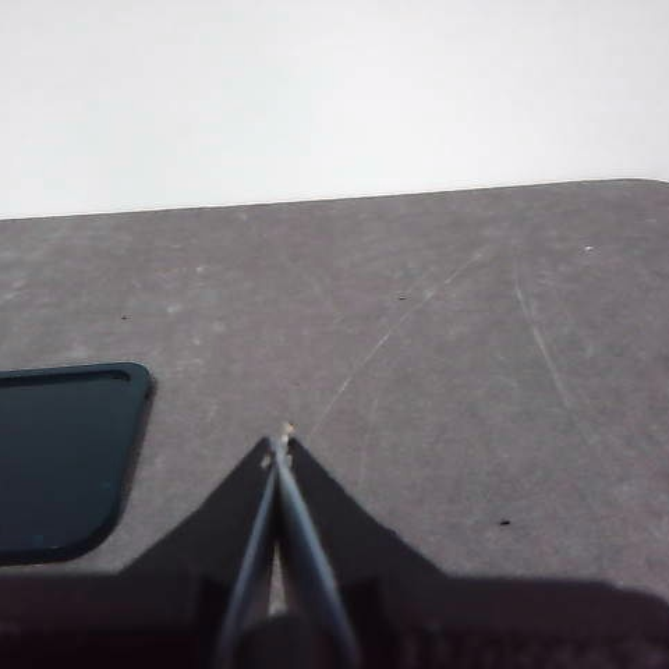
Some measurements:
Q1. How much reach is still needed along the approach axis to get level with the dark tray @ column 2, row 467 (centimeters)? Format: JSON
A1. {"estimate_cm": 19.2}

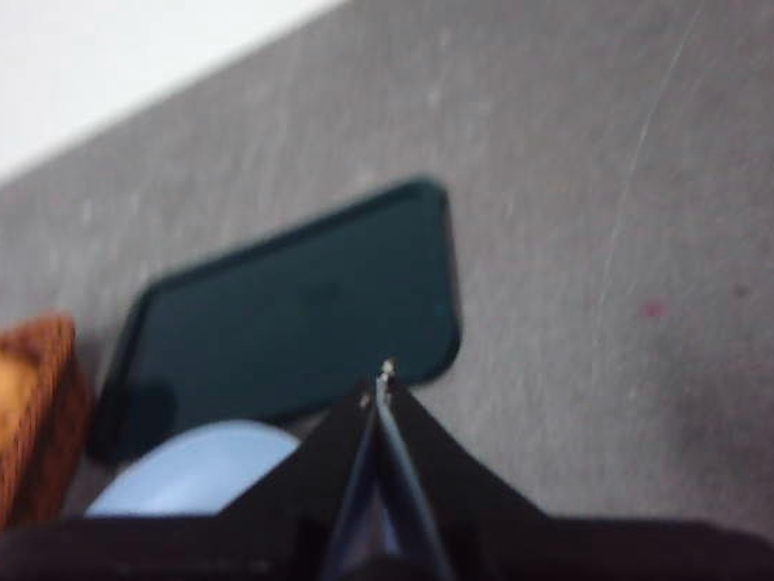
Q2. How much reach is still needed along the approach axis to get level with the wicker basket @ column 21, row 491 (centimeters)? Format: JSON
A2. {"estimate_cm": 19.7}

